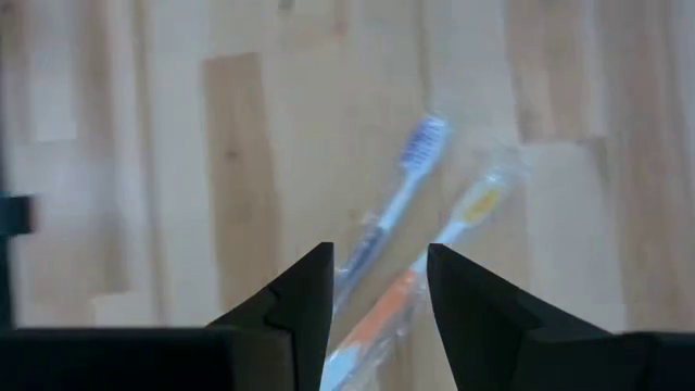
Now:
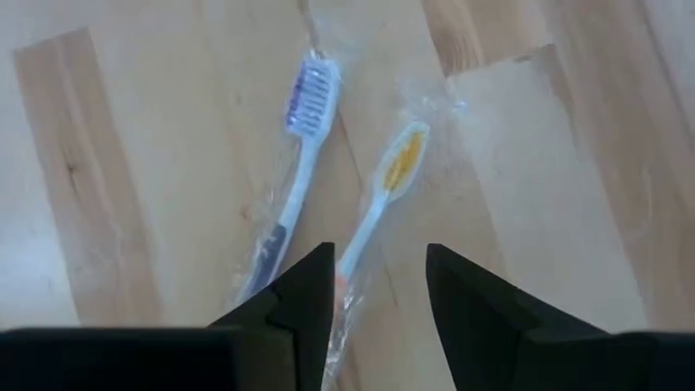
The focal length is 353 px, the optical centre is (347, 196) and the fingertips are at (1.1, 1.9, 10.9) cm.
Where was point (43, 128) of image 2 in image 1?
[215, 121]
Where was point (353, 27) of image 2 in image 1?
[462, 98]
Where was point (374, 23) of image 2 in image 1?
[477, 97]
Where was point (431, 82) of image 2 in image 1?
[509, 147]
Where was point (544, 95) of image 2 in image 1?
[590, 173]
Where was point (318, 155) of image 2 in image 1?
[417, 185]
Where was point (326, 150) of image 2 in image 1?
[424, 183]
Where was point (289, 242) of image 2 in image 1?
[385, 241]
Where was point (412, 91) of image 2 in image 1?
[495, 152]
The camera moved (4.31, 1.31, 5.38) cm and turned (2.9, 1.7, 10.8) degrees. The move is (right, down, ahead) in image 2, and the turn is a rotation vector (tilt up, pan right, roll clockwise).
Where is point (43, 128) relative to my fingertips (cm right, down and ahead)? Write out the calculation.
Match in image 1: (215, 121)
Lens distortion: small
Corrected for the turn = (215, 121) rotated by (-2.9, -1.7, -10.8) degrees = (194, 166)
Disparity in x = 194 - 43 = 151 px
Pixels from centre = 194 - 347 = -153 px
Depth = (focal length * move right - pixels from centre * move ahead) / disparity = (353 * 4.31 - (-153) * 5.38) / 151 = (1521.43 - (-823.14)) / 151 = 2344.57 / 151 = 15.5 cm
Right of the camera: about -13.5 cm
Down from the camera: about -3.0 cm
From the fingertips = (right, down, depth) - fingertips = (-13.5, -3.0, 15.5) - (1.1, 1.9, 10.9) = (-14.6, -4.9, 4.6) cm
Between the fingers? no
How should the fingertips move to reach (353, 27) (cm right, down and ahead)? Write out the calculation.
Match in image 1: (462, 98)
Lens distortion: small
Corrected for the turn = (462, 98) rotated by (-2.9, -1.7, -10.8) degrees = (431, 99)
Disparity in x = 431 - 353 = 78 px
Pixels from centre = 431 - 347 = 84 px
Depth = (focal length * move right - pixels from centre * move ahead) / disparity = (353 * 4.31 - 84 * 5.38) / 78 = (1521.43 - 451.92) / 78 = 1069.51 / 78 = 13.7 cm
Right of the camera = (x - centre x) * depth / focal length = (353 - 347) * 13.7 / 353 = 0.2 cm
Down from the camera = (y - centre y) * depth / focal length = (27 - 196) * 13.7 / 353 = -6.6 cm
From the fingertips = (right, down, depth) - fingertips = (0.2, -6.6, 13.7) - (1.1, 1.9, 10.9) = (-0.9, -8.5, 2.8) cm
Between the fingers? no
